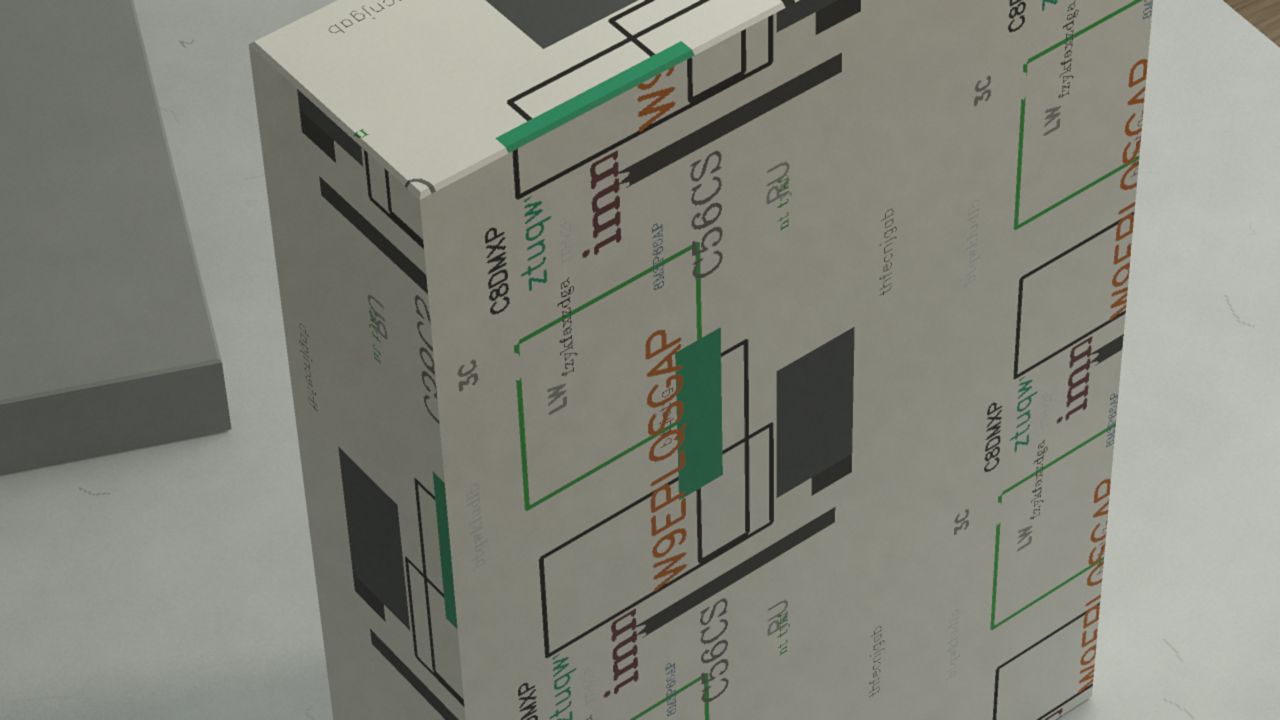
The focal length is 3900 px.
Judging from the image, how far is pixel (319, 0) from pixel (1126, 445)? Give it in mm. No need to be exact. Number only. 276
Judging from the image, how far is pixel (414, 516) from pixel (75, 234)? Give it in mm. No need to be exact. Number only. 294
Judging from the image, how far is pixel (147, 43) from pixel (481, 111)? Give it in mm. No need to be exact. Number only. 432
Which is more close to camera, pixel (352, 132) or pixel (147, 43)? pixel (352, 132)
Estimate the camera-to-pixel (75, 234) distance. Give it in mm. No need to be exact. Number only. 994
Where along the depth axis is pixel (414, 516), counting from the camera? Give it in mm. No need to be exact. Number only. 725
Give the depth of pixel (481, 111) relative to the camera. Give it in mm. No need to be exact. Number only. 670
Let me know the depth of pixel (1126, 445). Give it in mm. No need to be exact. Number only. 967
